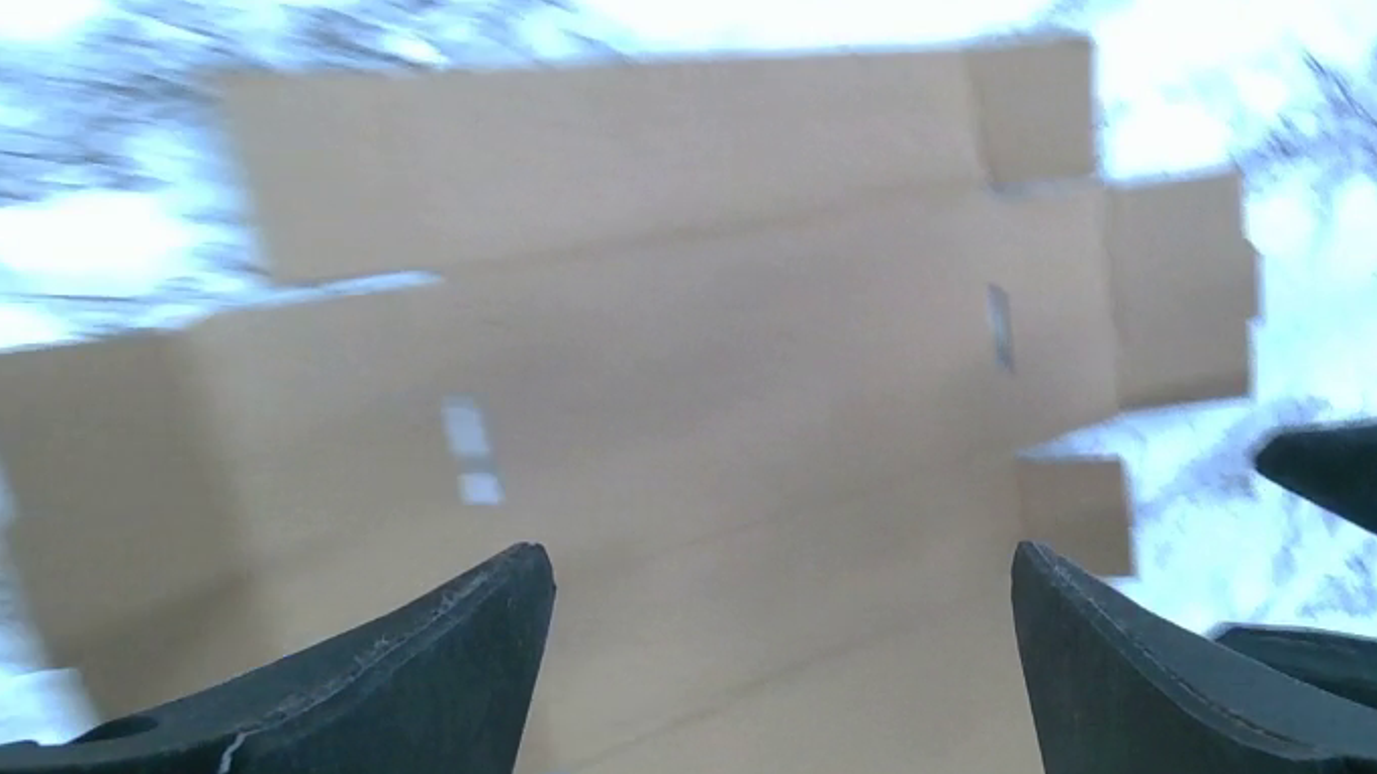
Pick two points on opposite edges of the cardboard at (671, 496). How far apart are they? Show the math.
Real size ~ 33.2 cm
Edges: (15, 524), (1124, 477)
Apparent size = sqrt((1124 - 15)**2 + (524 - 477)**2) = 1110 px
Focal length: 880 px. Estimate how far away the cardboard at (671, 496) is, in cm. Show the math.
Distance from the camera = focal length * real size / apparent size = 880 * 33.2 / 1110 = 26.3 cm
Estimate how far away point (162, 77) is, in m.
0.191
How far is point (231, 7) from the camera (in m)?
0.195
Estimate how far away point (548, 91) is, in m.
0.228
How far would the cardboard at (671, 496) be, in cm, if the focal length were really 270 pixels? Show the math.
Distance from the camera = focal length * real size / apparent size = 270 * 33.2 / 1110 = 8.1 cm
